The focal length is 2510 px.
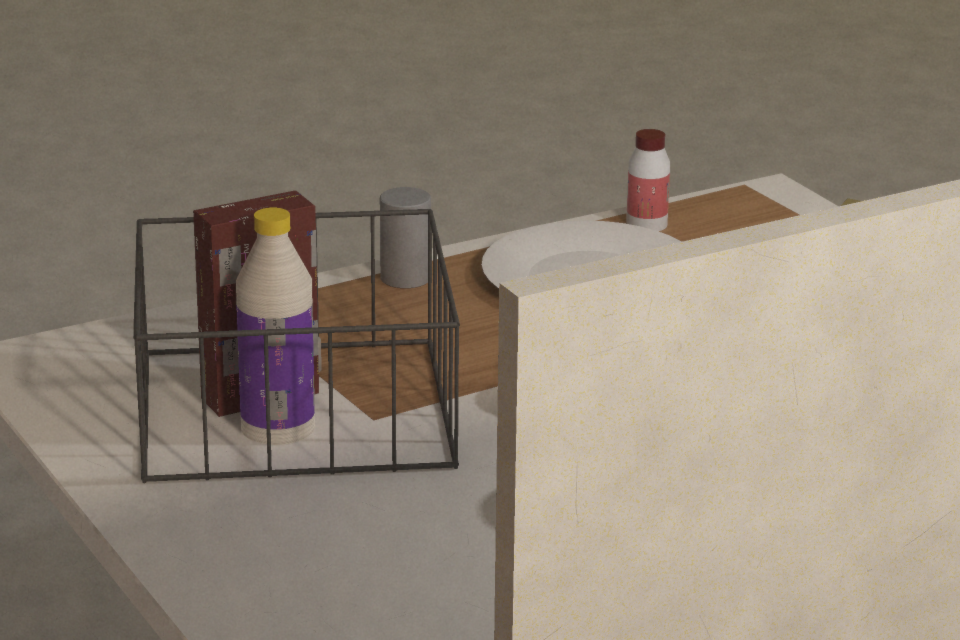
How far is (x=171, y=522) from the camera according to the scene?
2039mm

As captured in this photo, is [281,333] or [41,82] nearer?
[281,333]

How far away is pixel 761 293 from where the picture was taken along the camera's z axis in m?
1.347

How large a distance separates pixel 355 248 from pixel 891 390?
272.4cm

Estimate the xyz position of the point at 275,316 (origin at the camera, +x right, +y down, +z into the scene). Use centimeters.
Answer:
(-17.2, -0.3, 210.6)

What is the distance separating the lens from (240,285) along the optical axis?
211.2 centimetres

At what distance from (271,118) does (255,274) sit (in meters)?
2.565

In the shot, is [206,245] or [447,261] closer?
[206,245]

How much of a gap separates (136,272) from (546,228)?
21.28 inches

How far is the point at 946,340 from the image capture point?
143.0 centimetres

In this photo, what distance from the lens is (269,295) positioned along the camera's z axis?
2098mm

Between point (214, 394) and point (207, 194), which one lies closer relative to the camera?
point (214, 394)

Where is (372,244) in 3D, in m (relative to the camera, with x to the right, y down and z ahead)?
(-0.098, -0.069, 2.286)

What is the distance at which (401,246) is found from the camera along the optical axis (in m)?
2.429

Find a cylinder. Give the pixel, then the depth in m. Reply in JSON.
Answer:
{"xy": [404, 238], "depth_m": 2.426}

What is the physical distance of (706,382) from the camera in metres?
1.352

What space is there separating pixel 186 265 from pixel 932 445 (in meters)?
2.690

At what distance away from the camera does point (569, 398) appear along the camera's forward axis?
130.9 centimetres
